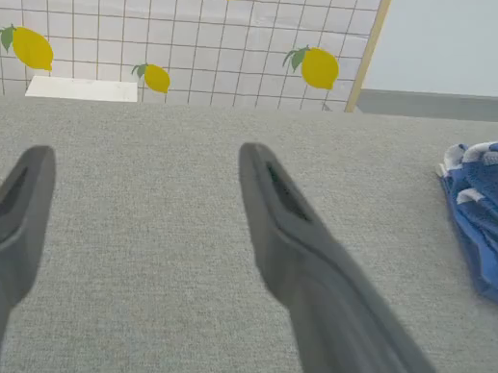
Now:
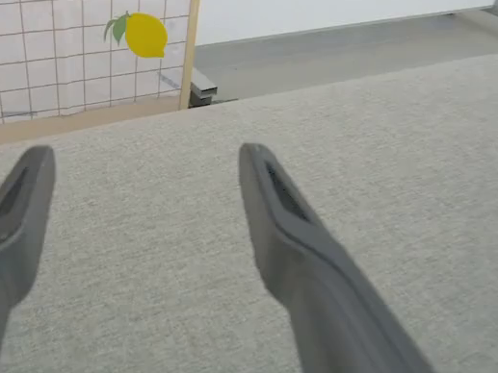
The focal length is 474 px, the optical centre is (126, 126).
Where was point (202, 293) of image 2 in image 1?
[338, 182]
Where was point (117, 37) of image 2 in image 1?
[294, 66]
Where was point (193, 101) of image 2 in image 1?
hidden
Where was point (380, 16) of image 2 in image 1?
out of view
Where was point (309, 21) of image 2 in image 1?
[486, 88]
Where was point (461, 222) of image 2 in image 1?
out of view
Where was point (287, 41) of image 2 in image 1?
[459, 103]
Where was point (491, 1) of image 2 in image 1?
out of view
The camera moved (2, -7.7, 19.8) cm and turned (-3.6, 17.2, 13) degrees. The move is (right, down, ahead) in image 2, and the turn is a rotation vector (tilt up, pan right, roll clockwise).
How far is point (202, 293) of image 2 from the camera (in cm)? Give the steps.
Same point in image 1: (338, 182)
Lens distortion: small
Without the rotation = (338, 182) rotated by (3.6, -17.2, -13) degrees = (187, 119)
Parallax in y = 119 - 293 = -174 px
Pixels from centre = 119 - 126 = -7 px
Depth = (focal length · move down - pixels from centre · move ahead) / parallax = (474 · (-7.7) - (-7) · 19.8) / (-174) = (-3649.8 - (-138.6)) / (-174) = -3511.2 / (-174) = 20.2 cm
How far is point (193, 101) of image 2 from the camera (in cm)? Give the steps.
Same point in image 1: hidden, so can't triangulate
Depth ≈ 97.1 cm
